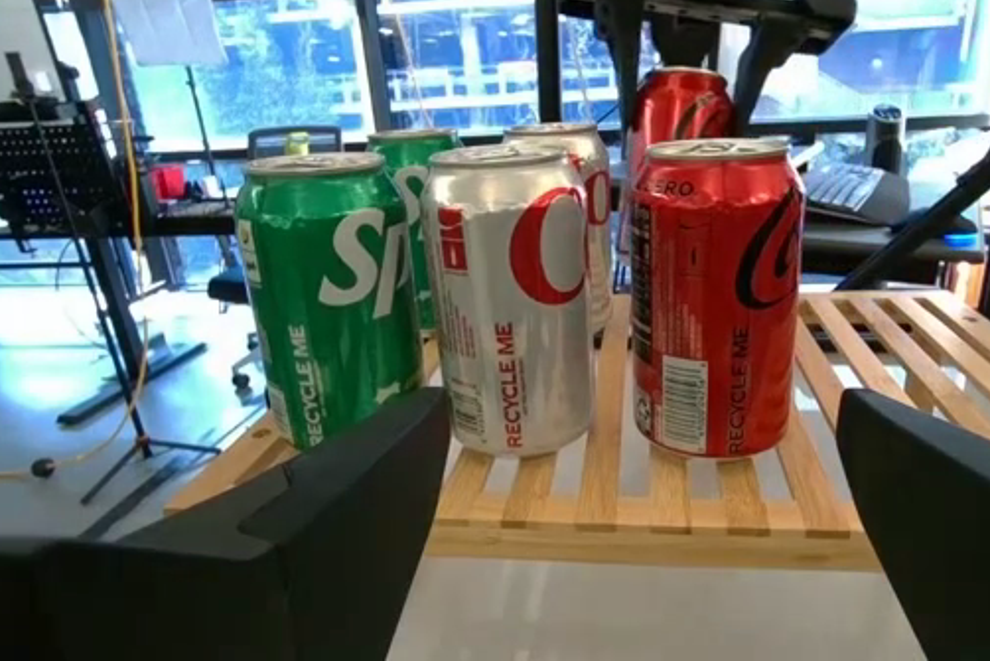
Input: If the green can at (322,214) stays put, which way does the red cola can at (716,206) go to reach it, right or left?
Output: Left.
Input: Compared with the silver-and-red can at (501,198), is the green can at (322,214) on the right or the left in the picture?
Output: Left.
Input: With the gripper camera view in mind, would the silver-and-red can at (501,198) be narrower than 3in?
Output: Yes.
